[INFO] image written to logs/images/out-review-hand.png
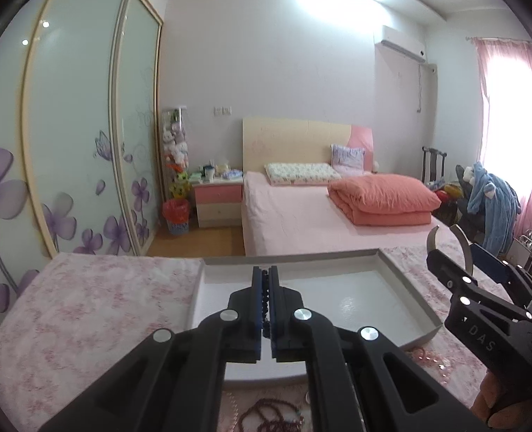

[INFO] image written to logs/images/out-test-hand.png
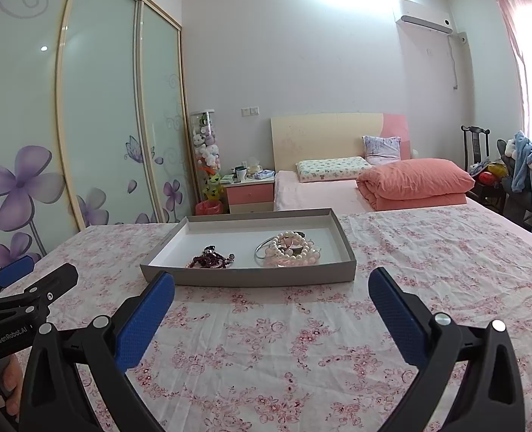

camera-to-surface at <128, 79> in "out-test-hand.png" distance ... 1235 millimeters.
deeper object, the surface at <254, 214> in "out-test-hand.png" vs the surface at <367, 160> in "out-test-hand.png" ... The surface at <367, 160> in "out-test-hand.png".
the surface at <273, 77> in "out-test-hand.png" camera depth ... 2064 millimeters.
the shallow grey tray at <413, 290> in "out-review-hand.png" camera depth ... 265 millimeters.
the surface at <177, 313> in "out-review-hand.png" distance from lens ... 265 millimeters.
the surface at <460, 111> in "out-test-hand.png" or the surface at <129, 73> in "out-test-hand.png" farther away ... The surface at <460, 111> in "out-test-hand.png".
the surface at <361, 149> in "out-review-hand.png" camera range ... 2176 millimeters.
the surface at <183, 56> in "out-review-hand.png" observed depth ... 1637 millimeters.
